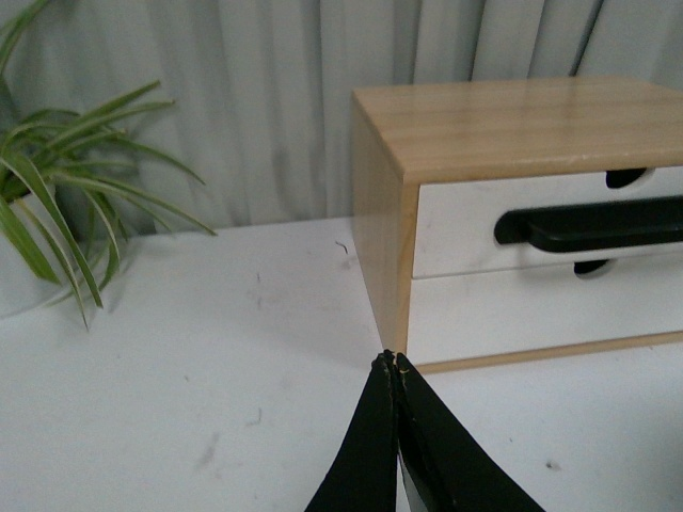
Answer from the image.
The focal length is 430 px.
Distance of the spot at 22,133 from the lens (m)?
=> Around 0.465 metres.
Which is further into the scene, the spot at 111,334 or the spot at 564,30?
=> My answer is the spot at 564,30.
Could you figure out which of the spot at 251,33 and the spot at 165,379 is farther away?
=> The spot at 251,33.
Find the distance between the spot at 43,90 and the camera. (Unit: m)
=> Depth: 0.482 metres.
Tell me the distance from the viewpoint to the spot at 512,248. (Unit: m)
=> Around 0.325 metres.
